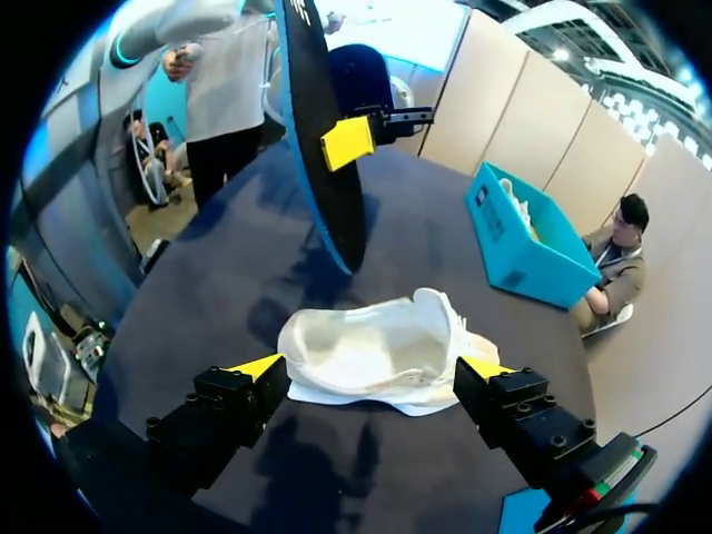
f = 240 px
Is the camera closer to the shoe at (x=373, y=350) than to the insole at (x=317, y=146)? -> no
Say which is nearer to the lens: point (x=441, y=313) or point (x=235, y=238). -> point (x=441, y=313)
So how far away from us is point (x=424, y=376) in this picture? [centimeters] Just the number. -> 19.6
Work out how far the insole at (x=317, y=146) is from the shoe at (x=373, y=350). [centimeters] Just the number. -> 21.7
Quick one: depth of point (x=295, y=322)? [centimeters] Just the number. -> 18.3
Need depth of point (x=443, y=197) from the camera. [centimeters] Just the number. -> 63.5
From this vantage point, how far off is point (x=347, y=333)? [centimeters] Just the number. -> 24.6
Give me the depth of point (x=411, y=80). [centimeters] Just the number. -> 129.5
